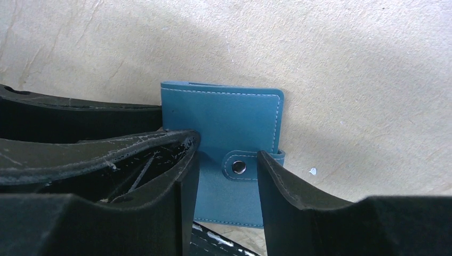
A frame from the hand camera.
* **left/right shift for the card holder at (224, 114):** Left by 2 mm.
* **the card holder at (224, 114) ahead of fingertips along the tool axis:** 19 mm.
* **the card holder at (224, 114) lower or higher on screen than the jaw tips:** Higher.
